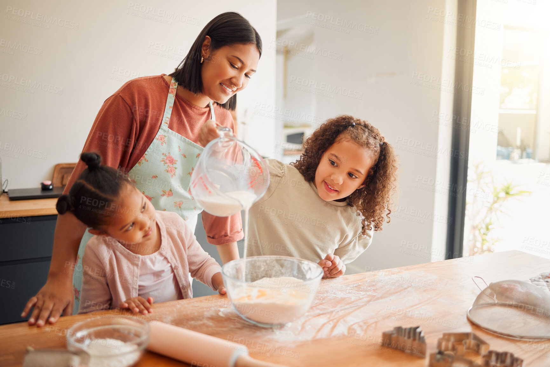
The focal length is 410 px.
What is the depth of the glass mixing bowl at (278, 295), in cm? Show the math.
Edge pixels: (222, 273), (323, 273)
Actual size across the line of sight ≈ 22.1 cm
Size in pixels = 323 - 222 = 101 px
Depth = focal length × actual size / size in pixels = 410 × 22.1 / 101 = 89.7 cm
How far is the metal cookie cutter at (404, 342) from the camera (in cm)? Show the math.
Edge pixels: (382, 333), (426, 346)
Actual size across the line of sight ≈ 9.4 cm
Size in pixels = √((426 - 382)² + (346 - 333)²) = 46 px
Depth = focal length × actual size / size in pixels = 410 × 9.4 / 46 = 83.8 cm
